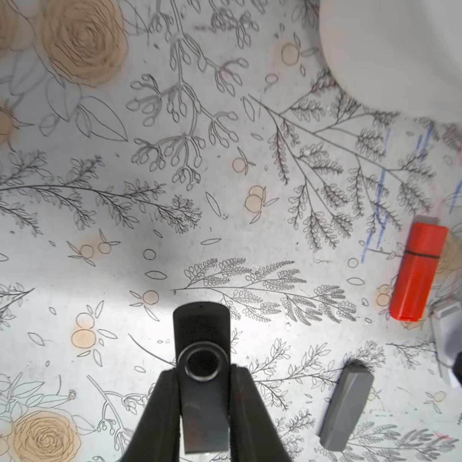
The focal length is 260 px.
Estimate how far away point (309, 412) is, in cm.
16.8
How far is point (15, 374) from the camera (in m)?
0.141
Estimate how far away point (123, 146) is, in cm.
12.4
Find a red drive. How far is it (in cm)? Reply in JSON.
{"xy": [425, 244], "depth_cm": 14.5}
